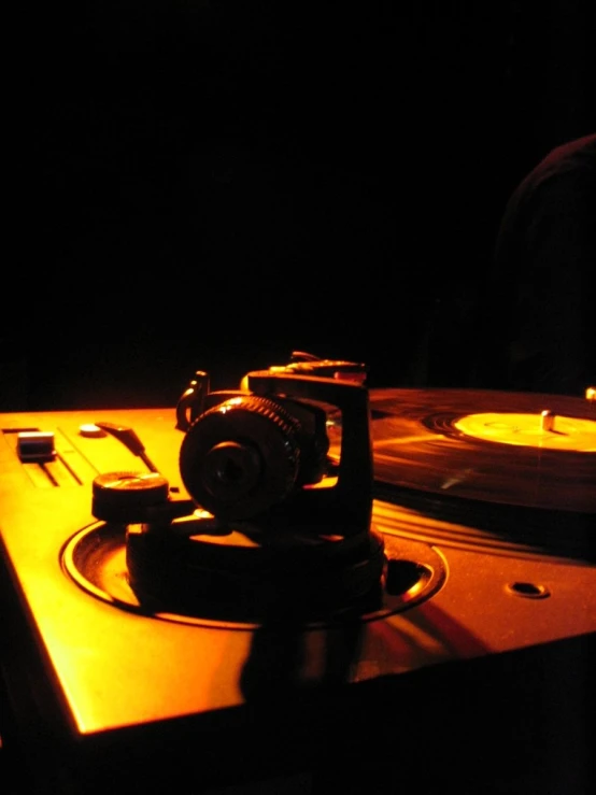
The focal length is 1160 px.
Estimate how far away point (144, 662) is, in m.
0.538
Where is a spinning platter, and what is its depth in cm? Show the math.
Pixel: (486, 445)
Edge pixels: (372, 430), (594, 460)
Span in the image = sqrt((594 - 372)**2 + (460 - 430)**2) = 224 px
Real span ~ 18.0 cm
Depth = focal length * real span / span in the image = 1160 * 18.0 / 224 = 93.2 cm
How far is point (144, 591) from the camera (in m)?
0.601
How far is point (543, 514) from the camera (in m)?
0.728
